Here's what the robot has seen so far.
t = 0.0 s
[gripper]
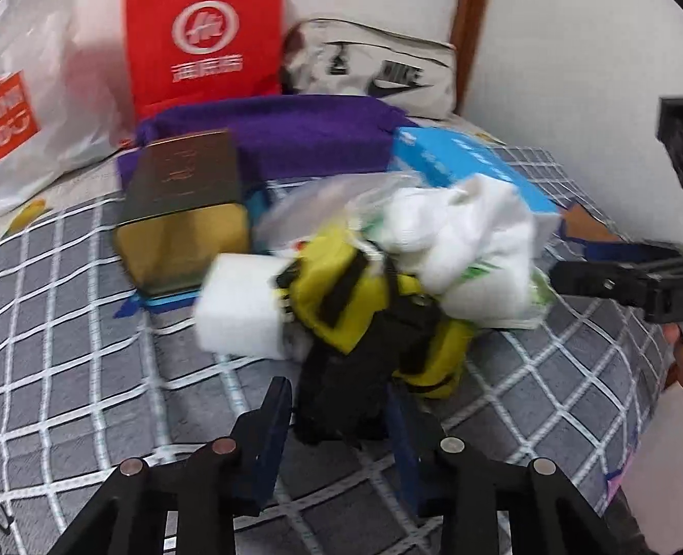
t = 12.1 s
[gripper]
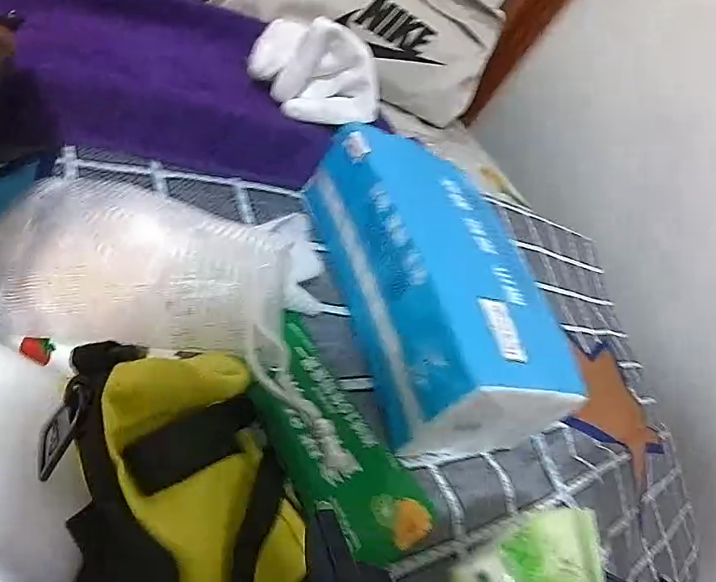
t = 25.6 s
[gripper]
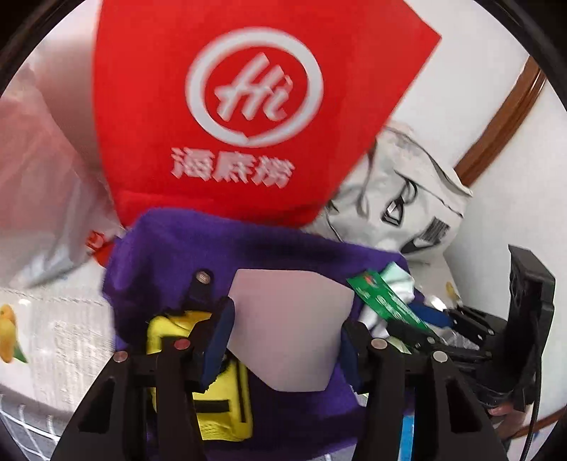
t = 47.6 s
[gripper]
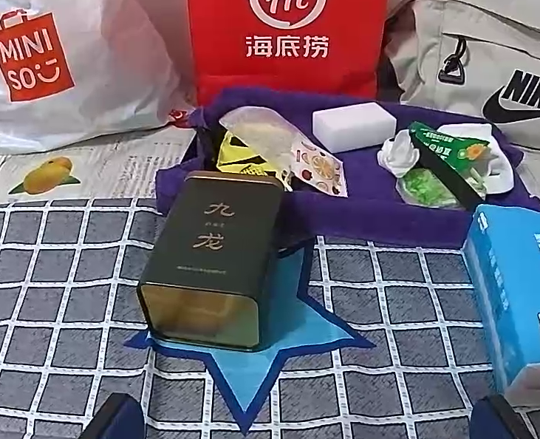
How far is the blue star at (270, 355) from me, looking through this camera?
Approx. 11.9in.
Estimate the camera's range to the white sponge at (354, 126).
Approx. 18.8in.
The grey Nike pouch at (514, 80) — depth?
Approx. 19.4in.
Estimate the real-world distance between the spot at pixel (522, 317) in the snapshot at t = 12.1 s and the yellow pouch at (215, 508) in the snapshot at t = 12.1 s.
Approx. 5.9in.
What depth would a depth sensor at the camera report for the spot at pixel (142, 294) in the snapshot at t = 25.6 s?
Approx. 5.8in.
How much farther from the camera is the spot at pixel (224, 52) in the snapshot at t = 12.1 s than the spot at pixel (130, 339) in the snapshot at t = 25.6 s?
9.8in.
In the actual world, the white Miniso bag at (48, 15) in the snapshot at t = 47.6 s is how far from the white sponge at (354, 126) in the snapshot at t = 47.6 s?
Approx. 13.5in.
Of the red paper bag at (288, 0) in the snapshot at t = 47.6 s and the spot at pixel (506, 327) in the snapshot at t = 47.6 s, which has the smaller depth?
The spot at pixel (506, 327) in the snapshot at t = 47.6 s.
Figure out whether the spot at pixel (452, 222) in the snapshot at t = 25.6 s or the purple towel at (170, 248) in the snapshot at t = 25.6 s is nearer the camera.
The purple towel at (170, 248) in the snapshot at t = 25.6 s.
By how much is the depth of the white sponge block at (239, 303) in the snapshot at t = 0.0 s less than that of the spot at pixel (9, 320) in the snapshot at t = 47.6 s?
6.9in.
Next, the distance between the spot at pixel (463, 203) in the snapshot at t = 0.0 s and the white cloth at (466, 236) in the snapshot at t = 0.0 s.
Approx. 0.7in.
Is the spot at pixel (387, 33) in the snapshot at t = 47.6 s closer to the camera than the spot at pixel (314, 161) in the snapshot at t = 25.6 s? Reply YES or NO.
NO.
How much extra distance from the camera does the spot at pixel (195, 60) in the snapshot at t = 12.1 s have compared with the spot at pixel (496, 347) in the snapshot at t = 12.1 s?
Approx. 6.1in.
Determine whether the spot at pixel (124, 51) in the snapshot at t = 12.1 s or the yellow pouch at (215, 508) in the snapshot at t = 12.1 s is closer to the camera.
The yellow pouch at (215, 508) in the snapshot at t = 12.1 s.
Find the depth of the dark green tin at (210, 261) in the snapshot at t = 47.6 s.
Approx. 11.2in.
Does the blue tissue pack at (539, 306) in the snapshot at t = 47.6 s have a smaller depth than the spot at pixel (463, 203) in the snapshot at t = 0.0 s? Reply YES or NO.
NO.
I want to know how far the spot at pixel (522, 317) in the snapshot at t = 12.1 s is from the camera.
Approx. 7.9in.
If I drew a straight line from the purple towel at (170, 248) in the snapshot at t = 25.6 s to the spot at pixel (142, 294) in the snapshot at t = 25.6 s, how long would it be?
Approx. 2.0in.
